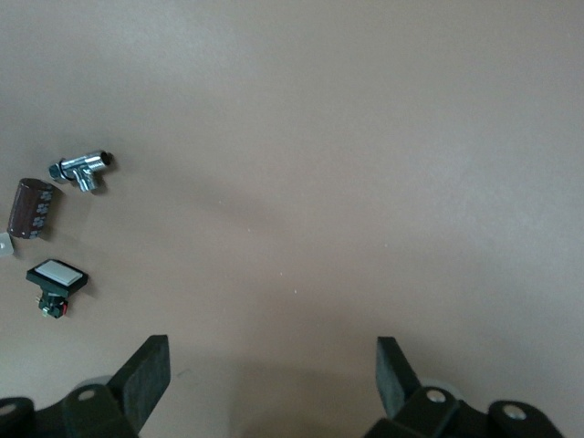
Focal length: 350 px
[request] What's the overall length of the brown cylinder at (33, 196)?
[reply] close to 6.4 centimetres
